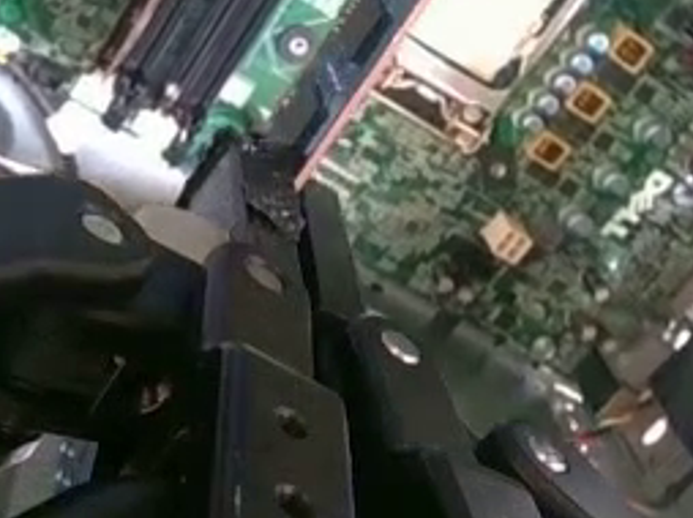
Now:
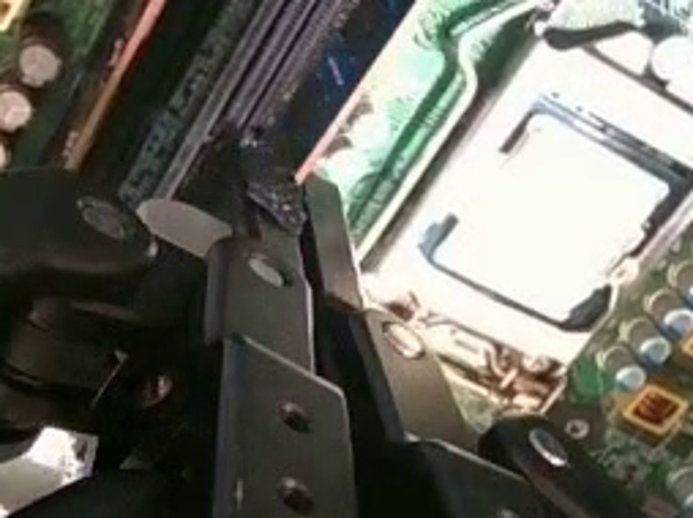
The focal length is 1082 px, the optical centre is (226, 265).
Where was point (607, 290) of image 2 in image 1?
[518, 61]
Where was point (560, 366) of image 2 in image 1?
[488, 116]
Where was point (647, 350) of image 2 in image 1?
[544, 105]
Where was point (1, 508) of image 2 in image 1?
hidden
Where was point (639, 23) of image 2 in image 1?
out of view
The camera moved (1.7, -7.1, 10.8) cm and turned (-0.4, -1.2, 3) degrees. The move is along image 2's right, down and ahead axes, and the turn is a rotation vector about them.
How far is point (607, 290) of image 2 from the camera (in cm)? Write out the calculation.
Match in image 1: (518, 61)
Lens distortion: small
Without the rotation = (518, 61) rotated by (0.4, 1.2, -3) degrees = (531, 36)
Disparity in y = 36 - 290 = -254 px
Pixels from centre = 36 - 265 = -229 px
Depth = (focal length × move down - pixels from centre × move ahead) / disparity = (1082 × (-7.1) - (-229) × 10.8) / (-254) = (-7682.2 - (-2473.2)) / (-254) = -5209 / (-254) = 20.5 cm
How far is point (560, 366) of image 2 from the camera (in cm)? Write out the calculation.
Match in image 1: (488, 116)
Lens distortion: small
Without the rotation = (488, 116) rotated by (0.4, 1.2, -3) degrees = (504, 93)
Disparity in y = 93 - 366 = -273 px
Pixels from centre = 93 - 265 = -172 px
Depth = (focal length × move down - pixels from centre × move ahead) / disparity = (1082 × (-7.1) - (-172) × 10.8) / (-273) = (-7682.2 - (-1857.6)) / (-273) = -5824.6 / (-273) = 21.3 cm
